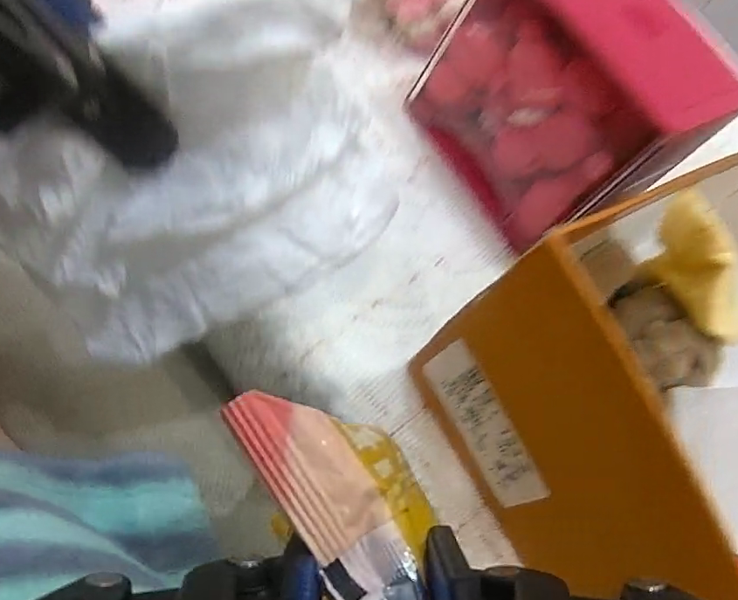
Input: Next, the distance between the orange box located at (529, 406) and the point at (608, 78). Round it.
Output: 15cm
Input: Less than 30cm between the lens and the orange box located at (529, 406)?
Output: Yep
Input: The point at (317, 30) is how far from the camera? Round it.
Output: 17cm
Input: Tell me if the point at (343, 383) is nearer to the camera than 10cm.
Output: Nope
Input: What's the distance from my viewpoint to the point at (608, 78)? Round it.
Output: 26cm
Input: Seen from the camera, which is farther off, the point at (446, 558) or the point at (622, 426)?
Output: The point at (622, 426)
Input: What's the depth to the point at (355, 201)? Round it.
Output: 20cm
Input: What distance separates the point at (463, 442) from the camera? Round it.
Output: 27cm
